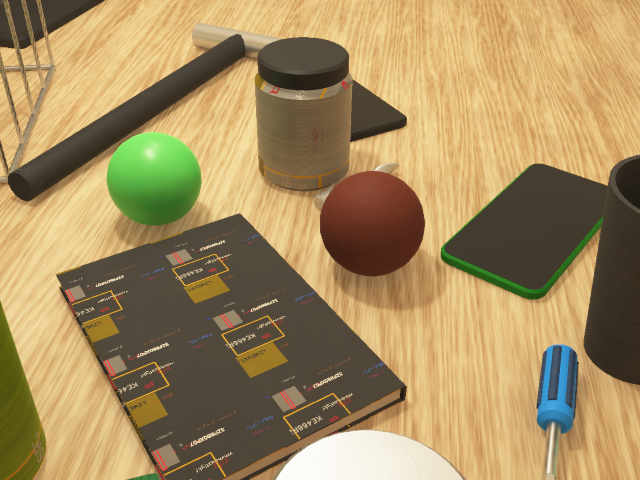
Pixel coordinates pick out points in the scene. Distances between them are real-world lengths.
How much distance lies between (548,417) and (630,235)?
0.333 feet

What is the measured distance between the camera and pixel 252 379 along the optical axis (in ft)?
1.308

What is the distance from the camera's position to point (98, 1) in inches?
36.16

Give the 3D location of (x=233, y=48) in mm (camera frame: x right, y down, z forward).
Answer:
(-90, -198, 755)

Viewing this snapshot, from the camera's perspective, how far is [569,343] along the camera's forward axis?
44.0 cm

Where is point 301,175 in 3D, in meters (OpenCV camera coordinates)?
(-0.014, -0.049, 0.558)

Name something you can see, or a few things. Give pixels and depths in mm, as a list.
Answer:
- phone (529,231): 519 mm
- jar (303,113): 527 mm

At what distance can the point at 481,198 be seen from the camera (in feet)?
1.863

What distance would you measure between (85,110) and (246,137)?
0.163m

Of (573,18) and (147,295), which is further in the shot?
(573,18)

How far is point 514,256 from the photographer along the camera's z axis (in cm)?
49.5

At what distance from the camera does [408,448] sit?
24.2 cm

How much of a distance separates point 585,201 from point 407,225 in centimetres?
17.8

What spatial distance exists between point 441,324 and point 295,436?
0.428ft

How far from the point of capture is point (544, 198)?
554 mm

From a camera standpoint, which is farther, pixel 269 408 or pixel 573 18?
pixel 573 18

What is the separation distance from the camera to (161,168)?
49.3cm
